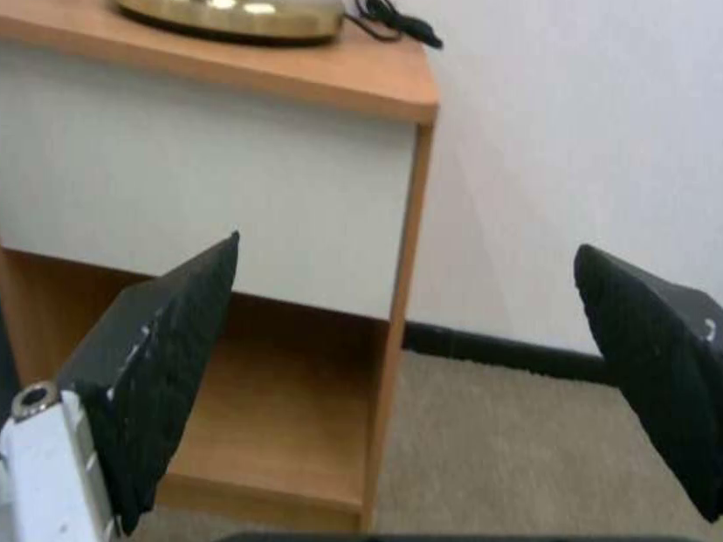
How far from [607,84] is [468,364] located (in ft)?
1.424

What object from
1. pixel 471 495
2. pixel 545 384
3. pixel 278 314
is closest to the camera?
pixel 471 495

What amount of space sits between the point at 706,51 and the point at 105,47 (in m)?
0.734

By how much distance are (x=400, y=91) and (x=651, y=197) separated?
56.6 cm

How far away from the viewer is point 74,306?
515 millimetres

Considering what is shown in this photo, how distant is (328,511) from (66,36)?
45.5 cm

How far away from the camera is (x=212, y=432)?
0.555 meters

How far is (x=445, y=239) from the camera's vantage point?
0.737m

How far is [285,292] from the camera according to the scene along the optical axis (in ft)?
1.315

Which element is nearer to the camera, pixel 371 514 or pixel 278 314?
pixel 371 514

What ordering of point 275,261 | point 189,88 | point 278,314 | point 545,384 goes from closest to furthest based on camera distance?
point 189,88 → point 275,261 → point 278,314 → point 545,384

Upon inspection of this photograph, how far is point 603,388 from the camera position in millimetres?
829

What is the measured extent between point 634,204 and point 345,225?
56.2 cm

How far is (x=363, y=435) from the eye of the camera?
0.577 m

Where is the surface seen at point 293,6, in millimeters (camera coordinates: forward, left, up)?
(375, 60, 177)

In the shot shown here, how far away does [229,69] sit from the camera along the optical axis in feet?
1.017

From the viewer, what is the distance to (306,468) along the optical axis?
21.17 inches

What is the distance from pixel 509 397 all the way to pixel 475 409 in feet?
0.258

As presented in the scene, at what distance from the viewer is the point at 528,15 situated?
0.578m

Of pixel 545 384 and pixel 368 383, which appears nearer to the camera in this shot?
pixel 368 383

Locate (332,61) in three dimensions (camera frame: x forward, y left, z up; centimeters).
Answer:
(36.1, 2.5, 13.4)

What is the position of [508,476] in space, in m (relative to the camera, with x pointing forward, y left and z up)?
(0.658, -0.228, -0.238)

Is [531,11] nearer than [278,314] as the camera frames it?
Yes
